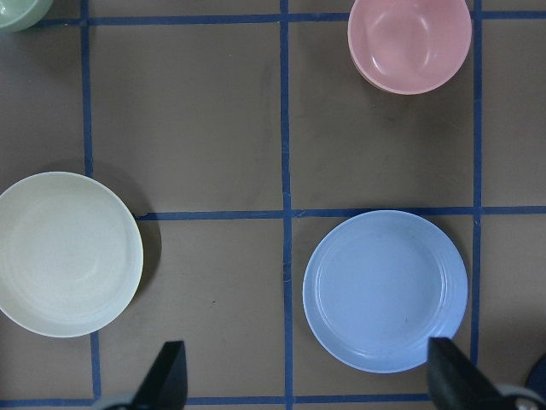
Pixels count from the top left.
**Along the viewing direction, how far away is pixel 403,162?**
49.3 centimeters.

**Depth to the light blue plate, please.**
49.8 centimeters.

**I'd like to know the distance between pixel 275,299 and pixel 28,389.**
34.1 centimeters.

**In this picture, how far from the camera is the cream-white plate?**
49.2 centimeters.

